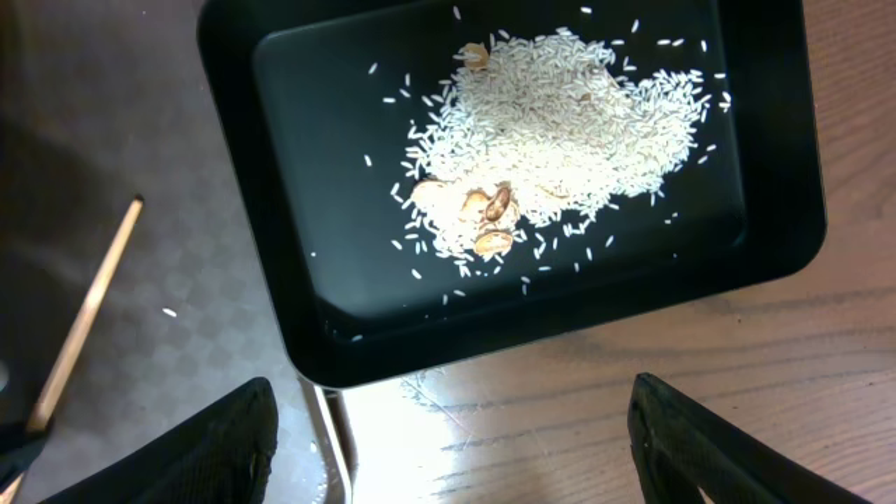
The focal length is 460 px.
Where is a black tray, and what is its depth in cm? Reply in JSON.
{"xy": [290, 51], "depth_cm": 23.0}
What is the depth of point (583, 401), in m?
0.27
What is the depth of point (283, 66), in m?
0.23
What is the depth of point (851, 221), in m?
0.27
